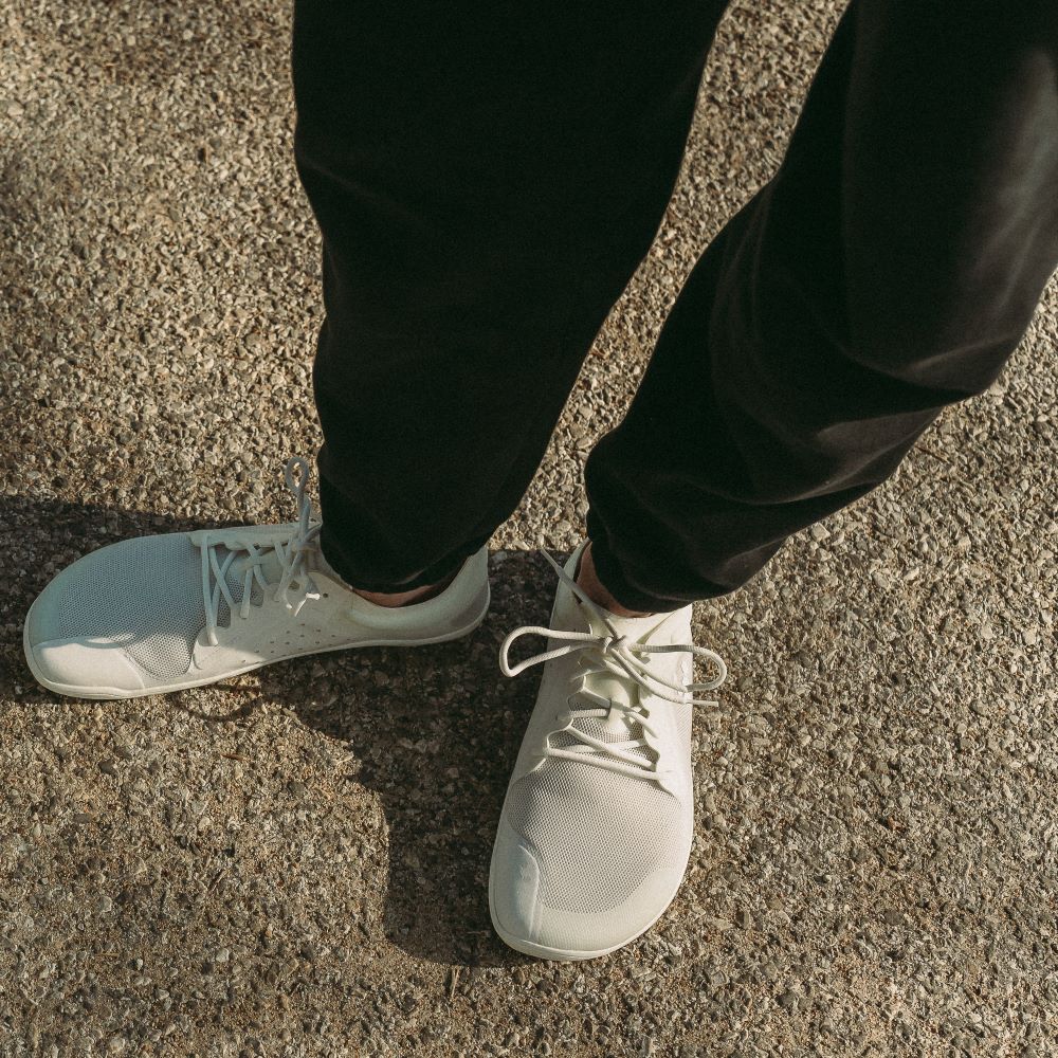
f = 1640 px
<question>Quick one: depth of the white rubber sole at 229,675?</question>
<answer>97.2 centimeters</answer>
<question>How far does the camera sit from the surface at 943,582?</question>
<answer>106.4 centimeters</answer>
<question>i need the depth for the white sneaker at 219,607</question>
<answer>95.7 centimeters</answer>
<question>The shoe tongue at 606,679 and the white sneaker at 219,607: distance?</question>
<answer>22.9 centimeters</answer>
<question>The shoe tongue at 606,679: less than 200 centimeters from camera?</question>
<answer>yes</answer>
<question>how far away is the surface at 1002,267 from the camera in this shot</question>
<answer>65.5 centimeters</answer>
